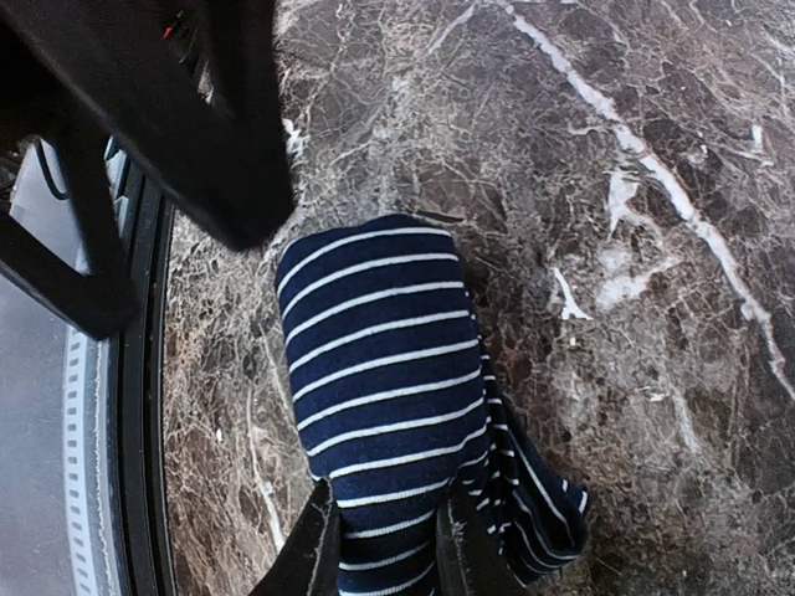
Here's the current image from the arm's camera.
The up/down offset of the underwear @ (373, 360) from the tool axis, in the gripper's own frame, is 4 cm up.
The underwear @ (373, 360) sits 4 cm from the gripper's fingertips.
